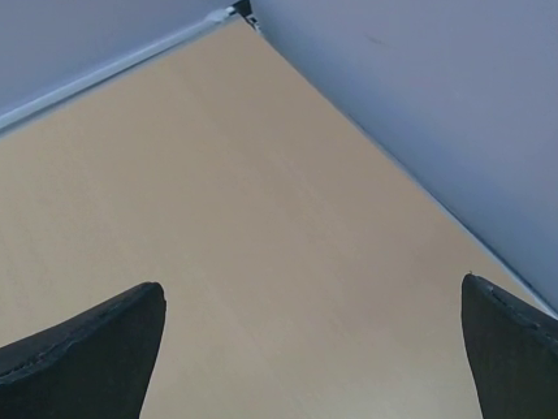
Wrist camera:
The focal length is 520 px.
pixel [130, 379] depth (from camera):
12.7 centimeters.
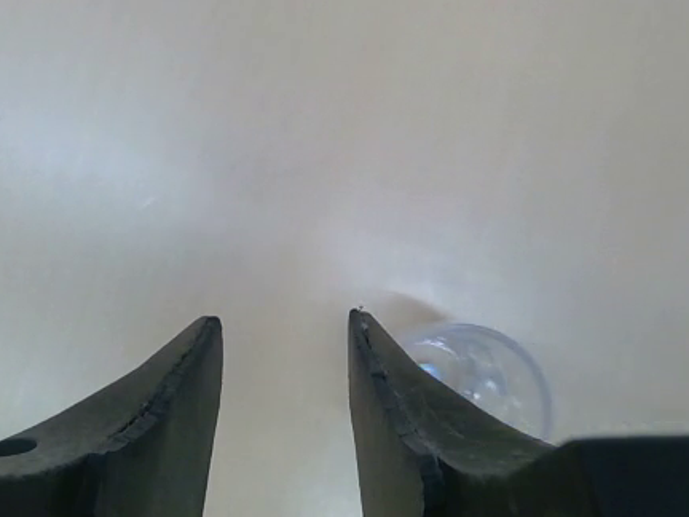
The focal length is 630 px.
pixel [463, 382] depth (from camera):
28.9 centimeters.
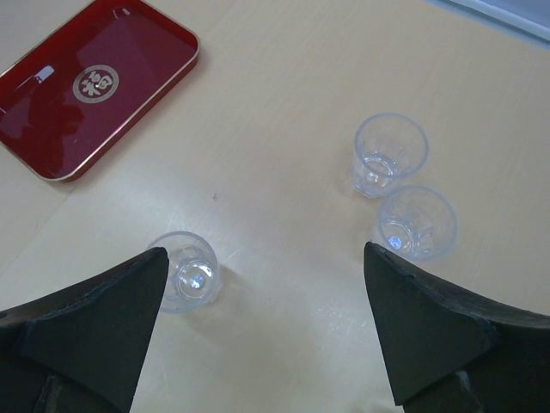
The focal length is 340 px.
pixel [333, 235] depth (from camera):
34.1 centimeters.
